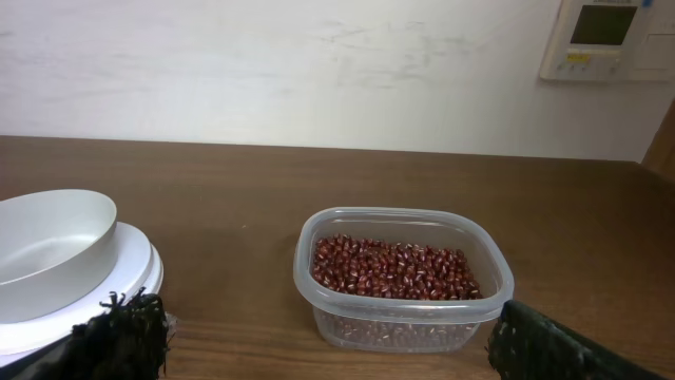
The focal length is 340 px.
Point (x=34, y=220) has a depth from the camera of 11.7 in.
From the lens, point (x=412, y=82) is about 22.6 in away.
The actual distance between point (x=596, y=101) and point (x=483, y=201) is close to 12.3 in.
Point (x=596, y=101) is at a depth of 23.2 in.
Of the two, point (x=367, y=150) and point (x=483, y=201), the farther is point (x=367, y=150).
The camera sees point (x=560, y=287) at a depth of 13.6 in.
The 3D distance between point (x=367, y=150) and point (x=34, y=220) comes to 18.6 in.
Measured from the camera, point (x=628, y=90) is 22.9 in away.
